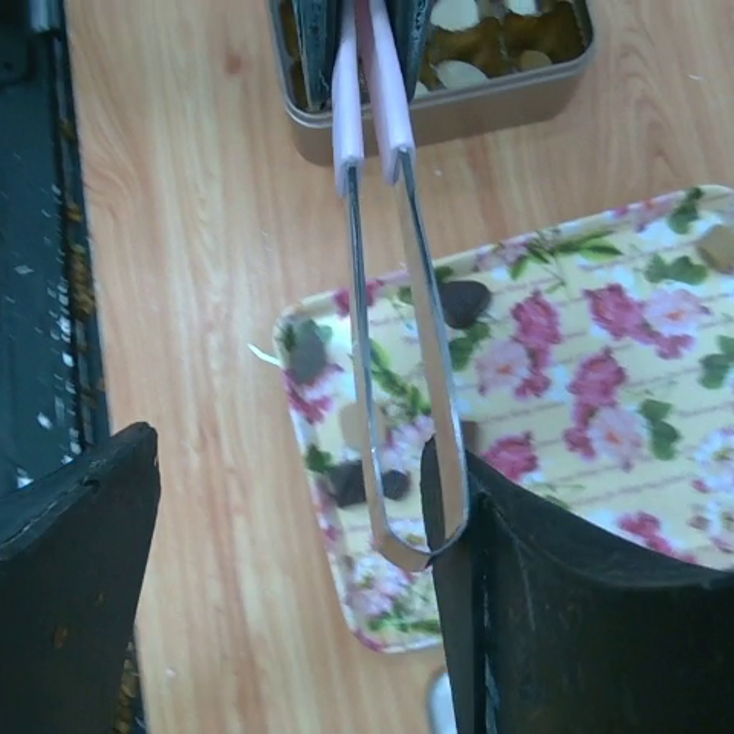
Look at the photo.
lateral correction for the flowered tray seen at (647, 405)	right
jaw tips to the flowered tray forward along the tool axis	5.8 inches
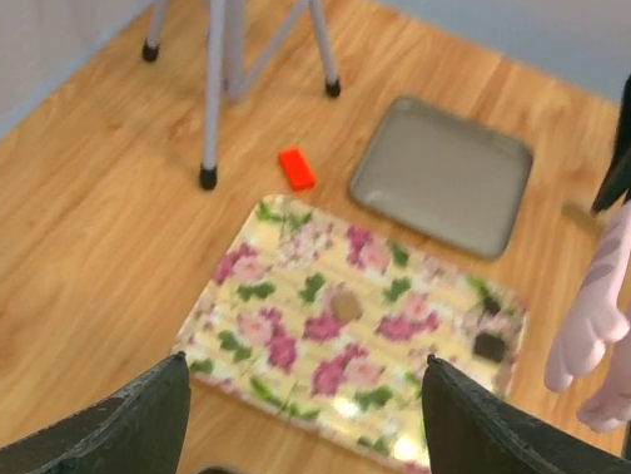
jaw tips to the flowered tray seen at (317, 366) forward along the tool axis	7.4 inches
